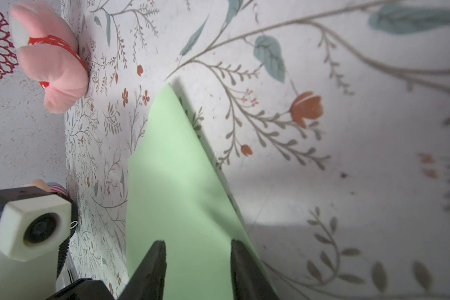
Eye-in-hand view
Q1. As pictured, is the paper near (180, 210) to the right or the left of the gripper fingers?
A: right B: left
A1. B

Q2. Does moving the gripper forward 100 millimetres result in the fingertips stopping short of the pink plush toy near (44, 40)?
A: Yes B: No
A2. A

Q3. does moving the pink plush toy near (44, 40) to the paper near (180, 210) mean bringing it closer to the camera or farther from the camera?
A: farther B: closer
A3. B

